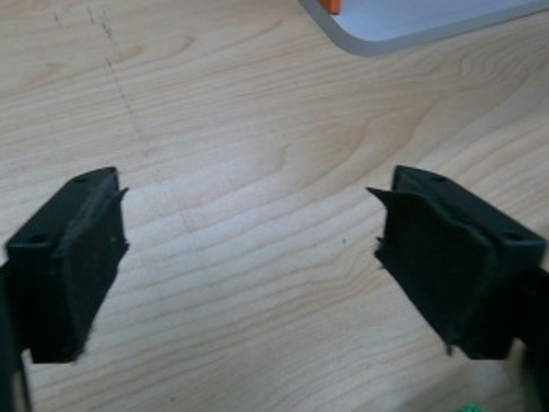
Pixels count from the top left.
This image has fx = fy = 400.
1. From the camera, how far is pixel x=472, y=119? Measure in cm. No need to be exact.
Roughly 26 cm.
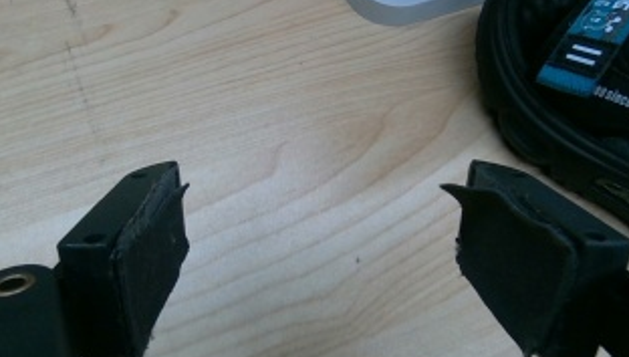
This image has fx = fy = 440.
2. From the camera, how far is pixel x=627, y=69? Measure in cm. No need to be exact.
Roughly 16 cm.
